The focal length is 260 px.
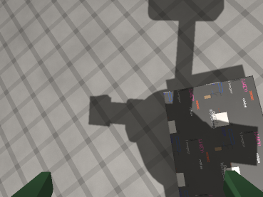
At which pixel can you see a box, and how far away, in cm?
(214, 146), 24.8 cm

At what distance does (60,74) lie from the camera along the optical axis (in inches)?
15.46

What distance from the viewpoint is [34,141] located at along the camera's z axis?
1.267 ft

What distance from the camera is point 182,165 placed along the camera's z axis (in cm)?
25.5

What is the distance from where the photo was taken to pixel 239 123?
0.804 feet

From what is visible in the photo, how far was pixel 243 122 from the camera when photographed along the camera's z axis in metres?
0.244

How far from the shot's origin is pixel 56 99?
1.270ft

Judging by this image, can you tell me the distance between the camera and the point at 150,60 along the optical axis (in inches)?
13.79

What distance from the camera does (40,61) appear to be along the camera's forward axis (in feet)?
1.340
